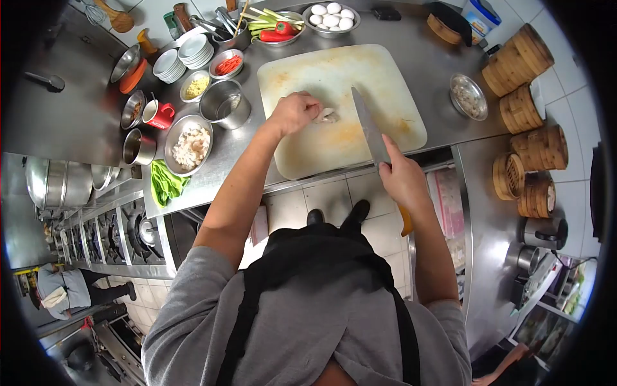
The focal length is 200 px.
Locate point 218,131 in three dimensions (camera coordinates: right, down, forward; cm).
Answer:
(-24.5, -17.3, 50.7)

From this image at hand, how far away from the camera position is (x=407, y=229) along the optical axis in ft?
1.159

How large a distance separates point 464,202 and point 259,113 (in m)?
0.674

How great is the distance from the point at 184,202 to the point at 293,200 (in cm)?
87.4

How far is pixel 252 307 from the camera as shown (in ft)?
0.634

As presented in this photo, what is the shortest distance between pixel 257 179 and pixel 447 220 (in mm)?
756

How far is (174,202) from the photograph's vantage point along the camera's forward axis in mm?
507

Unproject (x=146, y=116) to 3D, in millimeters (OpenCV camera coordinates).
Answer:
(-487, -233, 431)

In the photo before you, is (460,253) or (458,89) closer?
(458,89)

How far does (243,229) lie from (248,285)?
4.13 inches

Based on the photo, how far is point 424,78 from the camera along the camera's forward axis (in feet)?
1.632

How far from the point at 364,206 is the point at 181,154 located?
1144 mm

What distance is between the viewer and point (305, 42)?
527 mm

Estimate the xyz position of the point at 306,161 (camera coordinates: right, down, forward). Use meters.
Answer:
(0.003, -0.069, 0.447)

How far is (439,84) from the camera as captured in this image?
19.94 inches

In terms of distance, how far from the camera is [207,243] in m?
0.272

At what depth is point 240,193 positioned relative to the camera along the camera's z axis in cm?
31.1

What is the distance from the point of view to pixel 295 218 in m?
1.321

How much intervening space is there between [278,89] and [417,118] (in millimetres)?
369
